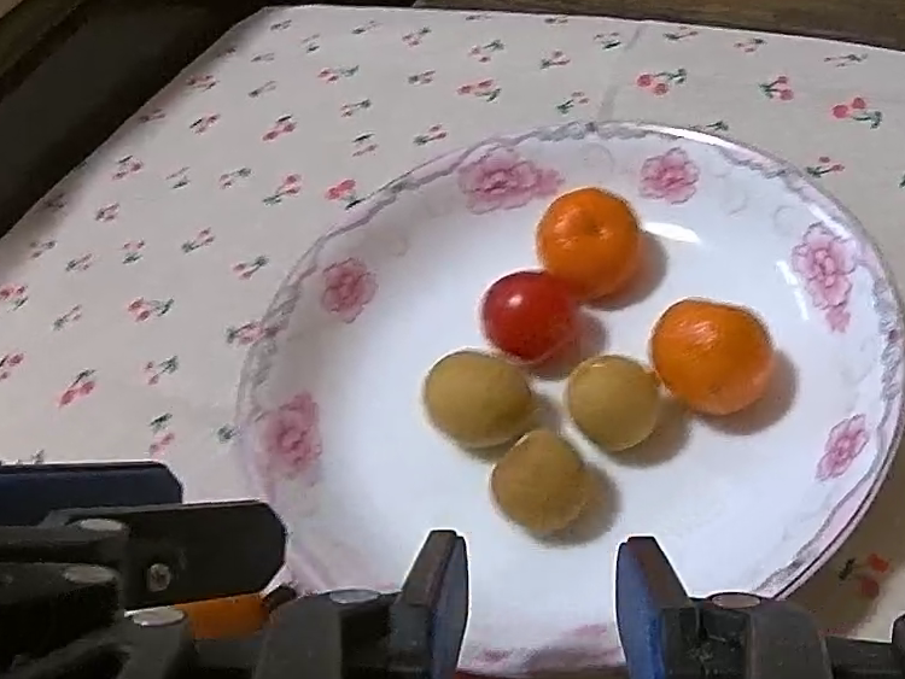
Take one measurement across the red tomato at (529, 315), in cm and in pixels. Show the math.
Real size ≈ 2.7 cm
Edge pixels: (496, 282), (561, 348)
Size in the image = √((561 - 496)² + (348 - 282)²) = 93 px
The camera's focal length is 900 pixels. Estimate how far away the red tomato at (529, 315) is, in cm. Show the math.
Distance = focal length × real size / size in the image = 900 × 2.7 / 93 = 26.1 cm
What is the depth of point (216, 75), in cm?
43.8
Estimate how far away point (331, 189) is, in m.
0.36
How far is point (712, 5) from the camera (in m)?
0.41
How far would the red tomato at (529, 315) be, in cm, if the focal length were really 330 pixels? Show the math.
Distance = focal length × real size / size in the image = 330 × 2.7 / 93 = 9.6 cm
